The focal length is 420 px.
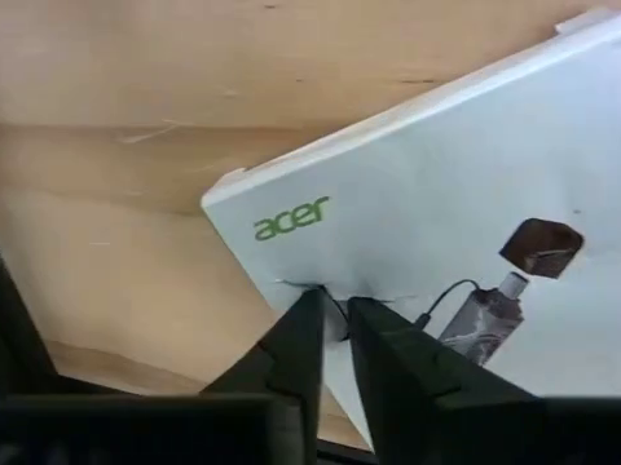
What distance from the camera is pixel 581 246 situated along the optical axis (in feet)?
0.277

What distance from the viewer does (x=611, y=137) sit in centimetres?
7.3

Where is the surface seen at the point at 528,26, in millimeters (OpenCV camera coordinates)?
(40, -38, 78)

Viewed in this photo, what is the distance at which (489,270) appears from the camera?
92mm

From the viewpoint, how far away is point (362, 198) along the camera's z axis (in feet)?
0.293

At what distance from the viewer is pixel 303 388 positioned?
6.1 centimetres

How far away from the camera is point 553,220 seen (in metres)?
0.083

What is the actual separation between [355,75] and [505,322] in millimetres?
65

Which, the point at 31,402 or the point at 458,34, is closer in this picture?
the point at 31,402

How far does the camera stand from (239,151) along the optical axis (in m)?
0.105

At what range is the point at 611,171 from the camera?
0.249 feet

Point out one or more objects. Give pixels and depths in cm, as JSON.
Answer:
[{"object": "white card", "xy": [478, 233], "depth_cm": 8.8}]

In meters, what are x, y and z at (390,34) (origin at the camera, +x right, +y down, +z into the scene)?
(0.016, -0.040, 0.084)

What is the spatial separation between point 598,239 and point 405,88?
49 mm

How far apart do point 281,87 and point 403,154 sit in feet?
0.106

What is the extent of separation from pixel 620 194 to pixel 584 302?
0.026 m

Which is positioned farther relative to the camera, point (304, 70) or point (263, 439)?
point (304, 70)
